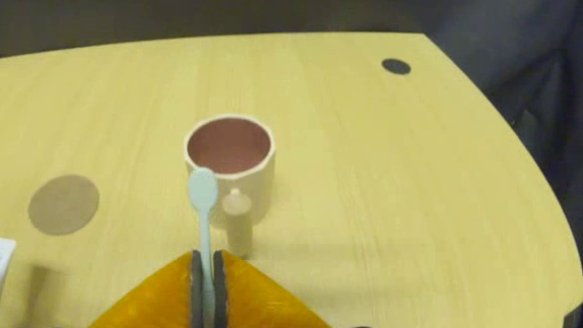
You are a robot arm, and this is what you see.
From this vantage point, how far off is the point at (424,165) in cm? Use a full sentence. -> In camera coordinates, the point at (424,165) has a depth of 39.1 cm.
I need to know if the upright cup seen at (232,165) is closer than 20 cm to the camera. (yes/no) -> no
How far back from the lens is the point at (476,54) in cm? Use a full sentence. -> The depth of the point at (476,54) is 63.3 cm.
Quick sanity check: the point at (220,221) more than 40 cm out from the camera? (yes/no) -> no
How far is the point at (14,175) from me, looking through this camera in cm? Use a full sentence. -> The depth of the point at (14,175) is 31.7 cm.
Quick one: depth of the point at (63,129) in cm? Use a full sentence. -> The point at (63,129) is at a depth of 38.4 cm.
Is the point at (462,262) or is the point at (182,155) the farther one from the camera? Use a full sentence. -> When the point at (462,262) and the point at (182,155) are compared by camera distance, the farther is the point at (182,155).
